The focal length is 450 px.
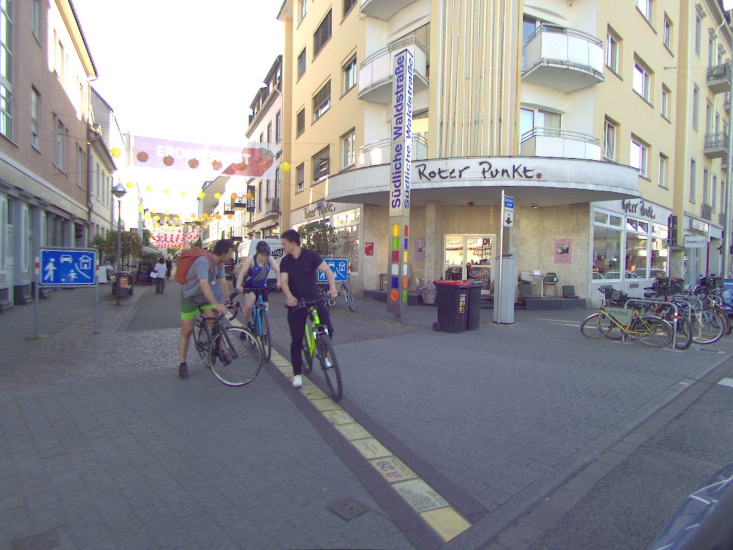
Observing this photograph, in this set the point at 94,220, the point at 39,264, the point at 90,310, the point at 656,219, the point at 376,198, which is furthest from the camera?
the point at 94,220

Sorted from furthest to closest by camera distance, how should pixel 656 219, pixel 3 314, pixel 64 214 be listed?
pixel 656 219 → pixel 64 214 → pixel 3 314

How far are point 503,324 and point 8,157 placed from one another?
13209 mm

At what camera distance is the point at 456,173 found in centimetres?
1337

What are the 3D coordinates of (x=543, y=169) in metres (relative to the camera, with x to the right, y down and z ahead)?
(5.12, -2.95, 13.50)

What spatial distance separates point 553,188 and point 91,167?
2488cm

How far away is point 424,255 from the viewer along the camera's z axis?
17710mm

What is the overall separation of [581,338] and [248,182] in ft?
119

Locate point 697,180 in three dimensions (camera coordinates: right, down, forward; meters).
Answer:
(19.08, -5.24, 27.37)

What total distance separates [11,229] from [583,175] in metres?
16.4

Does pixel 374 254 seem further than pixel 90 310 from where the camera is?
Yes

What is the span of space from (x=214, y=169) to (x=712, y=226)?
30.6m

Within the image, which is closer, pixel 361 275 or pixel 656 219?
pixel 361 275

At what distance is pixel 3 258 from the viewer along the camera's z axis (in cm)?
1118

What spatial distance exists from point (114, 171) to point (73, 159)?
18.4 meters

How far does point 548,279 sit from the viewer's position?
674 inches

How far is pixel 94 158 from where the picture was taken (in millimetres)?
26620

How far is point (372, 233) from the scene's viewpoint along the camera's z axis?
17.6 m

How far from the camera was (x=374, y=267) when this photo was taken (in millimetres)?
17696

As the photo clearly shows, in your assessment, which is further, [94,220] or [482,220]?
[94,220]

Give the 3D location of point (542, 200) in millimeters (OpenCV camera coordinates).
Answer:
(6609, -2687, 17556)

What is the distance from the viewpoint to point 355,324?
10142 mm

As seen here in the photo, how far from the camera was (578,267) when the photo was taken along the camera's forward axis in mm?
16301
